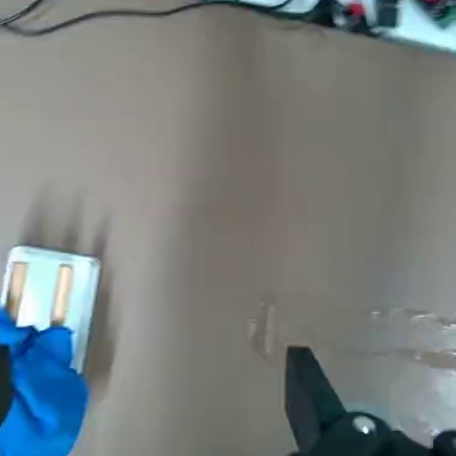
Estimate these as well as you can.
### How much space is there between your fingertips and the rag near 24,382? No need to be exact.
30 cm

